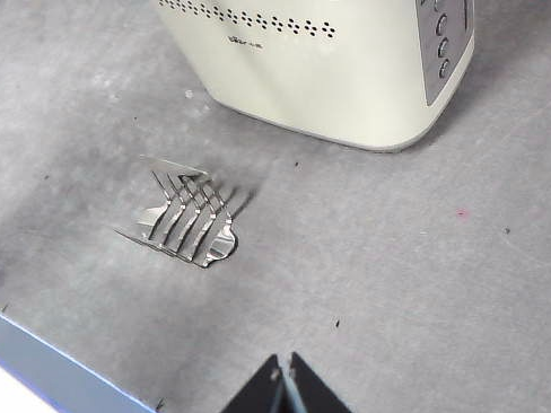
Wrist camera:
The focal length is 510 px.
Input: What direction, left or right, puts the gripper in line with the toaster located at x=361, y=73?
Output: right
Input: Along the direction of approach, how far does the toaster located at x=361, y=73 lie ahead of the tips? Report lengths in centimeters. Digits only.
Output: 28.0
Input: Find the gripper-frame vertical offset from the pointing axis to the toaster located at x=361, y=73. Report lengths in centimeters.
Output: up by 7.0
